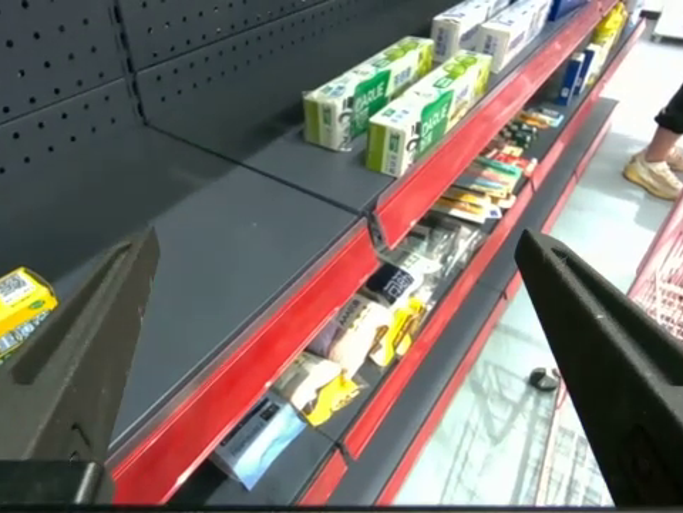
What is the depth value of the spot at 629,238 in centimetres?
187.3 cm.
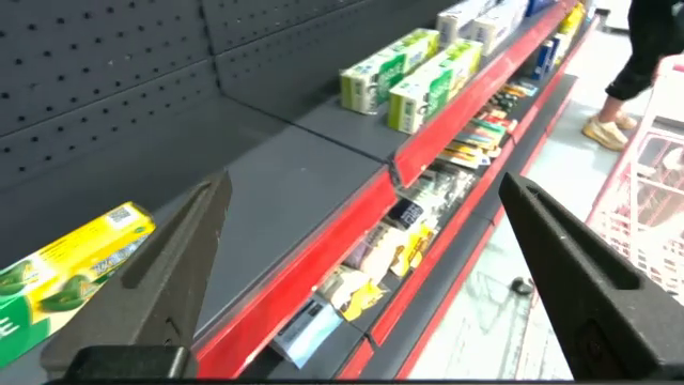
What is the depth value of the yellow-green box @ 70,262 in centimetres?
25.3 cm.
